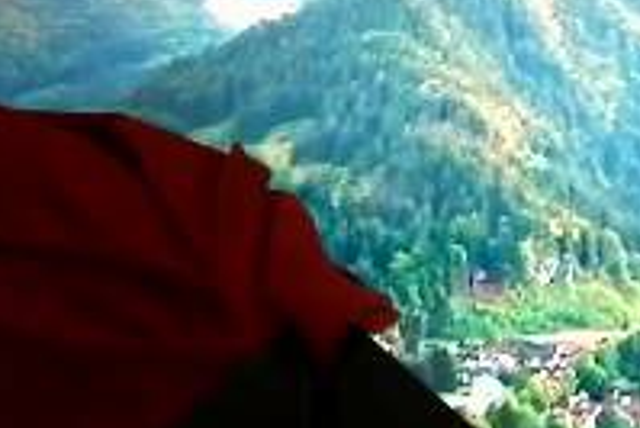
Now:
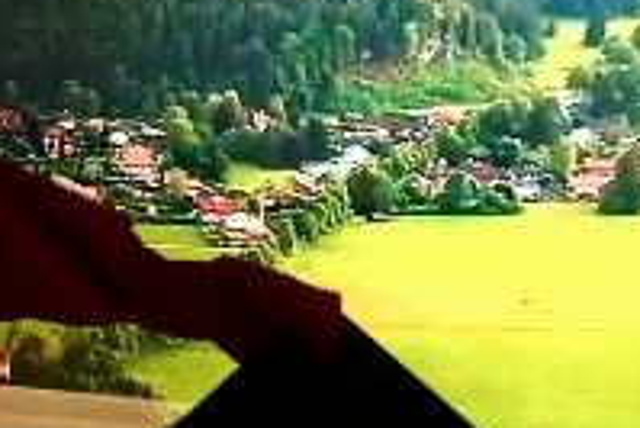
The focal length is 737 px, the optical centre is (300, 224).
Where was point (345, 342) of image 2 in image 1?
on the gripper
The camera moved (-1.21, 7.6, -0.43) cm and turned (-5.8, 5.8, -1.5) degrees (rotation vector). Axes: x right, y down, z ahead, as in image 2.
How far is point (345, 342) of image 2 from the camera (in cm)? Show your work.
Same point in image 1: it moves with the camera, so can't triangulate
Depth by eye ~ 14.2 cm
